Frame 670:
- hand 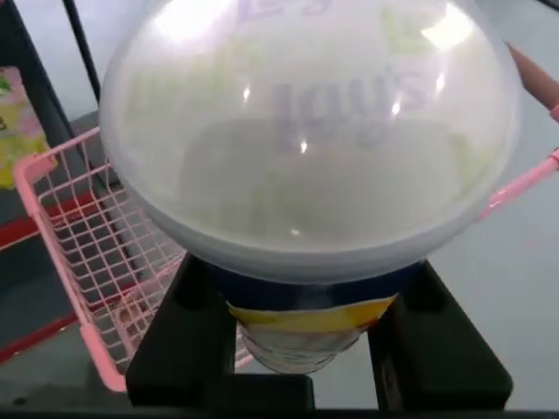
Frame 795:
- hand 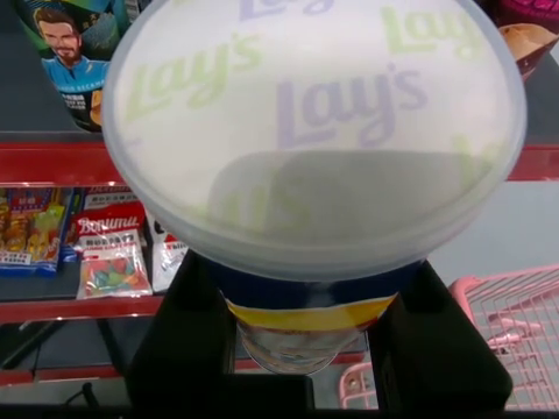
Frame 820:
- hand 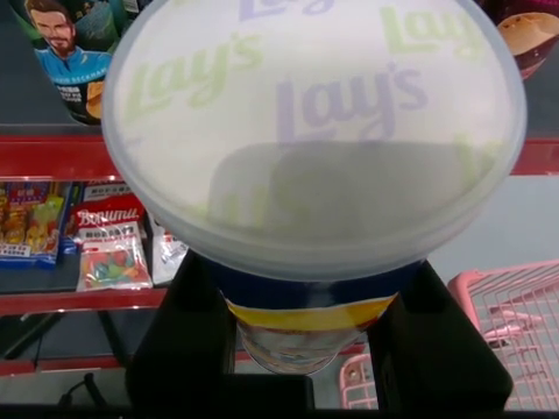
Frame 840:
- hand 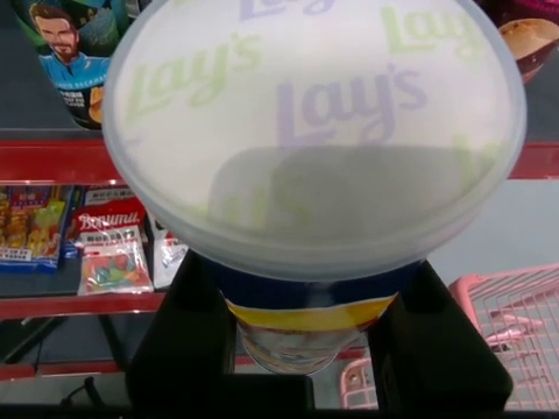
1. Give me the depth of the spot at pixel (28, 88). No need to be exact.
34 centimetres
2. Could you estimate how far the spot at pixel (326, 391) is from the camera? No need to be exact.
111 centimetres
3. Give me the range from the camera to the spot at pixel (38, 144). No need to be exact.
31 centimetres
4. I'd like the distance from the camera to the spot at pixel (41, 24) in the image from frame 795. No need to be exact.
24 centimetres
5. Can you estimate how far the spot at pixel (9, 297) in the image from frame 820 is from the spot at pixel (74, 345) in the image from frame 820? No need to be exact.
40 centimetres
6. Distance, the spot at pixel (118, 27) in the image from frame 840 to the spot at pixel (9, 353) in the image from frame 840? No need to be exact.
98 centimetres
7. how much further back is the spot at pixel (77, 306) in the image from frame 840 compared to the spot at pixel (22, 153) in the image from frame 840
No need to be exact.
36 centimetres
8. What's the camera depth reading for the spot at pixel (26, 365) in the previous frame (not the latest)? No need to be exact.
95 centimetres
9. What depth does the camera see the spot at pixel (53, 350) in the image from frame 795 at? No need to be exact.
97 centimetres
